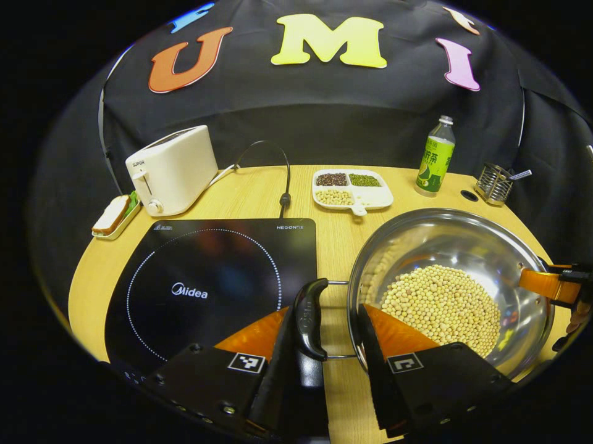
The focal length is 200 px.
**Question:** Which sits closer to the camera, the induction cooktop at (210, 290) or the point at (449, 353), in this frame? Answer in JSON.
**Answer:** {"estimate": "point at (449, 353)"}

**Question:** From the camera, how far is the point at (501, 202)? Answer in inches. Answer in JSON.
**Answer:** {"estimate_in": 10.5}

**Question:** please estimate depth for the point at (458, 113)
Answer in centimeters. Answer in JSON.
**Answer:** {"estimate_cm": 38.3}

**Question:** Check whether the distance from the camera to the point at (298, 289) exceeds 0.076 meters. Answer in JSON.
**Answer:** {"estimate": true}

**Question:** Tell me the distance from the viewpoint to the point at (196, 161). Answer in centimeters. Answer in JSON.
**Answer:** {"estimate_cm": 37.5}

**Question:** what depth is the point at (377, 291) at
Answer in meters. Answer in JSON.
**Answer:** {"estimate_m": 0.177}

